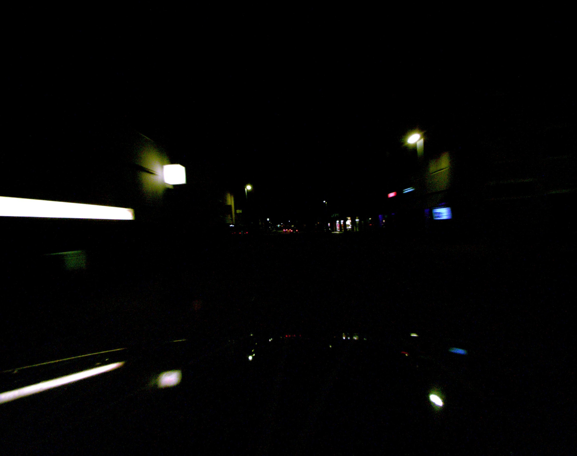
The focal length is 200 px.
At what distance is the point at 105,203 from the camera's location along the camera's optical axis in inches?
248

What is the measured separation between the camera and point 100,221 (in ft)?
19.8

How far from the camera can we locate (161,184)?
9091 mm

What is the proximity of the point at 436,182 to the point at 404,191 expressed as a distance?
10.9 ft

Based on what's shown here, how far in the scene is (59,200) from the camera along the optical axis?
2.01 metres

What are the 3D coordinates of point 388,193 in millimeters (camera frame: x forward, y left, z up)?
(18753, -9107, 3421)

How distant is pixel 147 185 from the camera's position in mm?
8158

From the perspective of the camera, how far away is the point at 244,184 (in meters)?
30.9

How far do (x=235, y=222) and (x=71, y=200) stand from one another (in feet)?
69.1

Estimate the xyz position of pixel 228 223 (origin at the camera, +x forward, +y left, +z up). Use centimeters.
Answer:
(1955, 585, 64)

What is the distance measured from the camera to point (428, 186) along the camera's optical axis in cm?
1299

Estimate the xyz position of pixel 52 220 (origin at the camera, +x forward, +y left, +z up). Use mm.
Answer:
(4837, 5658, 242)

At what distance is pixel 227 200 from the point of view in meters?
19.7

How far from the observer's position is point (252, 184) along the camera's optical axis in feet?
152

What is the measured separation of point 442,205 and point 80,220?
53.6ft
